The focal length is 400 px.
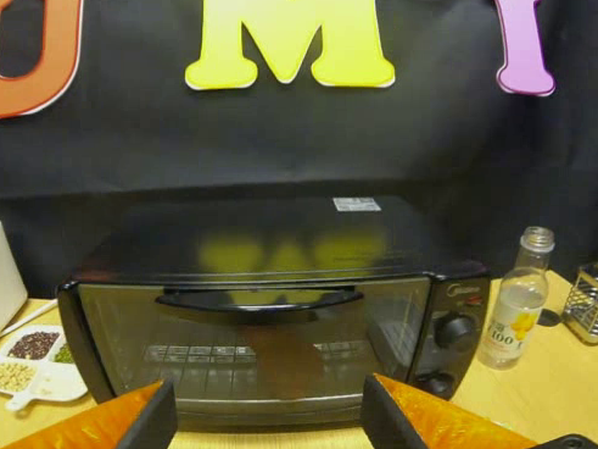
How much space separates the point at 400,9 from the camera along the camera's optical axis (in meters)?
0.56

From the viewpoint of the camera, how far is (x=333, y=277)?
250mm

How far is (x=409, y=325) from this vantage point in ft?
0.88

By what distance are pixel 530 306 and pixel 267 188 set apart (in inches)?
16.40

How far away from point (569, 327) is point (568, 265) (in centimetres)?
38.7

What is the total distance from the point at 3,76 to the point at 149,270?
50.2 cm

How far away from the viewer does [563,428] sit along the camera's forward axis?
0.906 feet

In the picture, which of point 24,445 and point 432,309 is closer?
point 24,445

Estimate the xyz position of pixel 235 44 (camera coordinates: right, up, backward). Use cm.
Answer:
(-9.4, 31.5, -53.6)

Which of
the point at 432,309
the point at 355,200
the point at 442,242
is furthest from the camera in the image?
the point at 355,200

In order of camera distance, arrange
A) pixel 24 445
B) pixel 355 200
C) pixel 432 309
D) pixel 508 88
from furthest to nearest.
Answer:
pixel 508 88 > pixel 355 200 > pixel 432 309 > pixel 24 445

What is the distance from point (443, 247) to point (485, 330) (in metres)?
0.22

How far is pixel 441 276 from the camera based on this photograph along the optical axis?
0.829ft

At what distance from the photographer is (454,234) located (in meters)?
0.68

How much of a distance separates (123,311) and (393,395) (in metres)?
0.20

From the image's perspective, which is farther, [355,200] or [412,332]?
[355,200]

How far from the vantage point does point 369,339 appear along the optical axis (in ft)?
0.90

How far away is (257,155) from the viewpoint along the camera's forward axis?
0.59 m

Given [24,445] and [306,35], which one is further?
[306,35]

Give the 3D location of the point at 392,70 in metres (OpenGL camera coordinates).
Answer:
(0.160, 0.290, -0.590)

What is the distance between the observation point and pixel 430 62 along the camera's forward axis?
58.4 centimetres

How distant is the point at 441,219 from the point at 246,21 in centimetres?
50.0

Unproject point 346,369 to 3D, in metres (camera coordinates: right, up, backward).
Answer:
(0.039, -0.130, -0.288)
